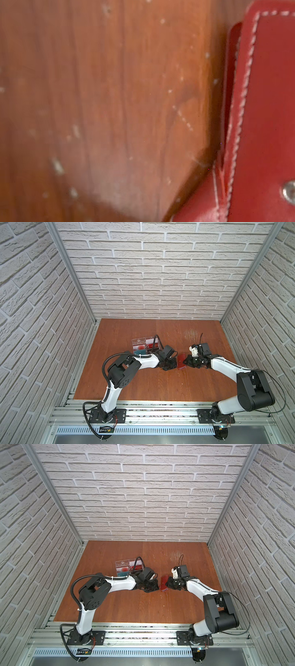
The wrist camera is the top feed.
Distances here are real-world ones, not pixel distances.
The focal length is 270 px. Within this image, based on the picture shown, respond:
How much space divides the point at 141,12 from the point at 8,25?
32mm

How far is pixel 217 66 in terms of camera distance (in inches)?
3.73

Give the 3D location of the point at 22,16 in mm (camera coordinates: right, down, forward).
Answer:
(-25, -18, 66)

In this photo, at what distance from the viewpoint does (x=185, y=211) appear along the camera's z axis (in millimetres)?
93

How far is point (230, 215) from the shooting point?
0.09m

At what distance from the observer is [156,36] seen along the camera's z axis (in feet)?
0.27

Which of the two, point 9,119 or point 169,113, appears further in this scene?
point 169,113

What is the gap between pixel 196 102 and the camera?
0.303ft

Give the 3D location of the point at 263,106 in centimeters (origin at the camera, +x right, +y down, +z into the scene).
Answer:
(3.7, -0.1, 8.3)

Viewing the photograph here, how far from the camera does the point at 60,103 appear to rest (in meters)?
0.07

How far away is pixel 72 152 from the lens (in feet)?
0.24

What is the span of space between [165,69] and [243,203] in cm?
5.0

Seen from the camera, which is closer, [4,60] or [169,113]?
[4,60]

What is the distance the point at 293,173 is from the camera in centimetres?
8.1

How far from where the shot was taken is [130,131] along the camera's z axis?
82mm

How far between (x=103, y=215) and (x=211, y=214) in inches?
1.42

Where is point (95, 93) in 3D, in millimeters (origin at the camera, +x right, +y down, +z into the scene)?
(-12, -4, 76)

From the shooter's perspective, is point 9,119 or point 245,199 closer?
point 9,119
